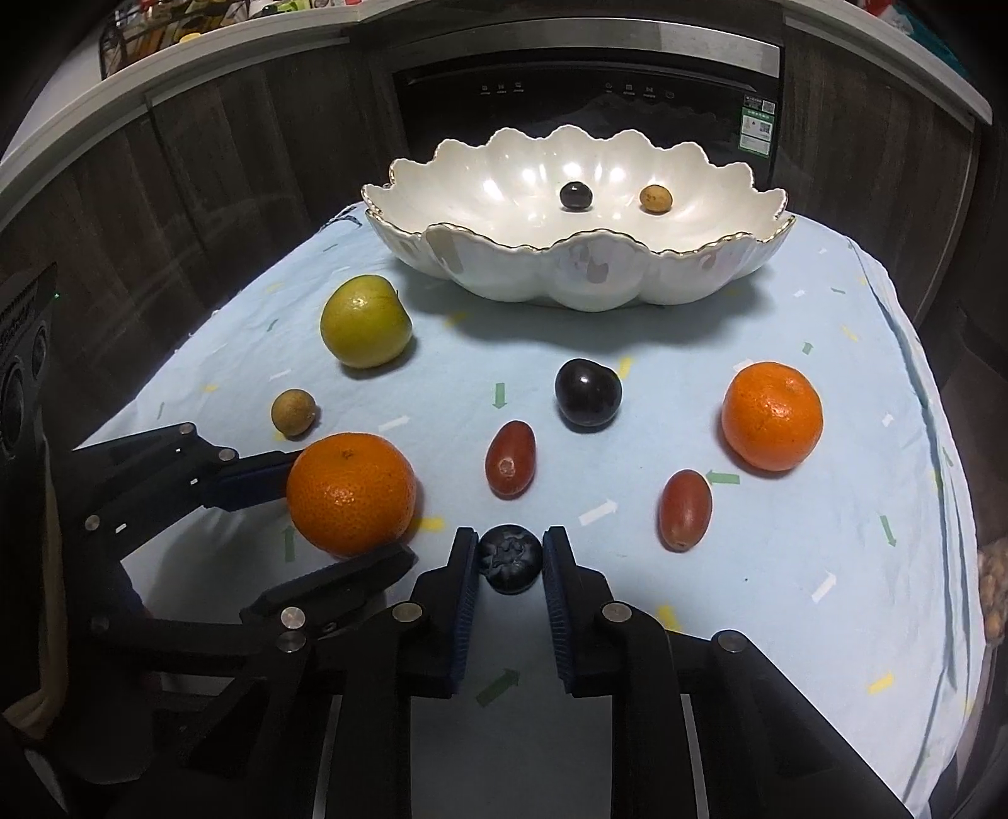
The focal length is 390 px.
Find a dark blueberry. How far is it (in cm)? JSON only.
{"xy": [509, 558], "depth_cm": 11.2}
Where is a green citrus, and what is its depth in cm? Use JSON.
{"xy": [366, 329], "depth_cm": 16.6}
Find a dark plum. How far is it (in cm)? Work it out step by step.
Location: (588, 392)
Opposite edges: (554, 385), (619, 407)
Size in the image = √((619 - 554)² + (407 - 385)²) = 69 px
Actual size ≈ 2.7 cm
Distance from the camera = focal length · actual size / size in the image = 390 · 2.7 / 69 = 15.3 cm
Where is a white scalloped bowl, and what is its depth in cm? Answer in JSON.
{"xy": [567, 278], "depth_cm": 14.8}
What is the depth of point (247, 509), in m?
0.143
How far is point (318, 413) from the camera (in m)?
0.176
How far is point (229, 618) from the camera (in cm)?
11.2
